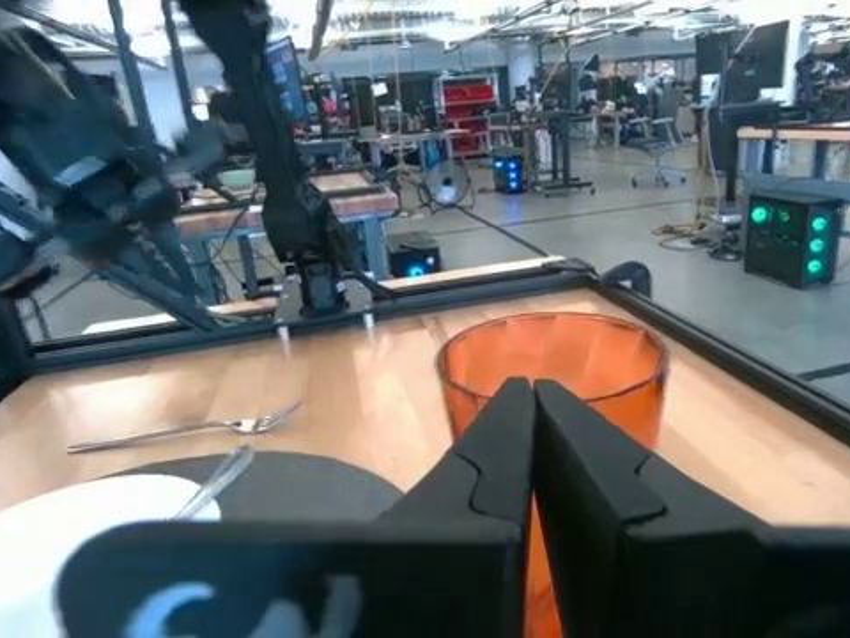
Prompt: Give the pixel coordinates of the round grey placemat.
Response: (294, 482)

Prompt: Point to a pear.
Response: I'd need a view that shows the pear, and this one doesn't.

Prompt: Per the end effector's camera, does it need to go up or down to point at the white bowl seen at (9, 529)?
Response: down

